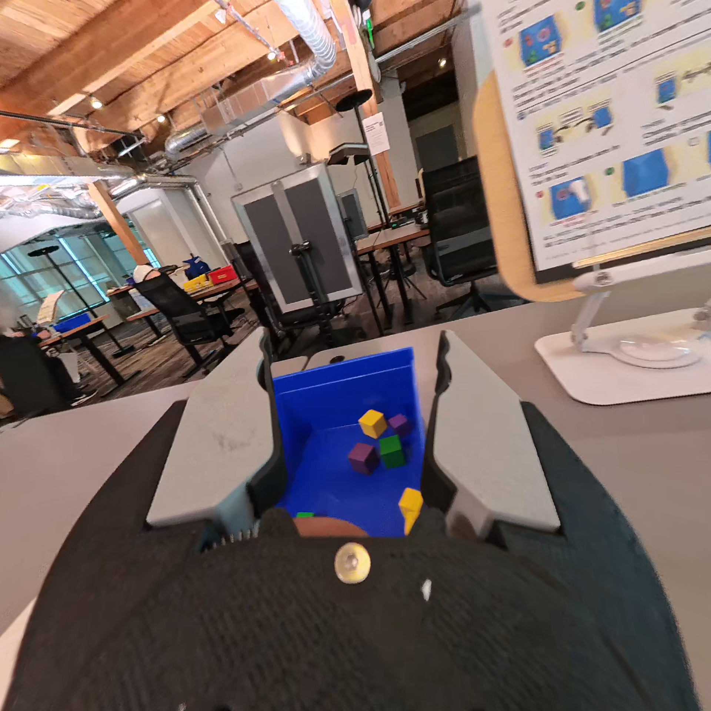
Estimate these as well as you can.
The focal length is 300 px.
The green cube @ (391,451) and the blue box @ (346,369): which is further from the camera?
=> The blue box.
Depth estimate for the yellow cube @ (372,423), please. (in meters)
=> 0.39 meters.
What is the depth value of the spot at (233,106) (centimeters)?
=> 449 centimeters.
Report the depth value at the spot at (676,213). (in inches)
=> 10 inches.
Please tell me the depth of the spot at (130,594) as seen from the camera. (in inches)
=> 2 inches.
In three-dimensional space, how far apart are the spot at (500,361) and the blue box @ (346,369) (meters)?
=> 0.24 meters.
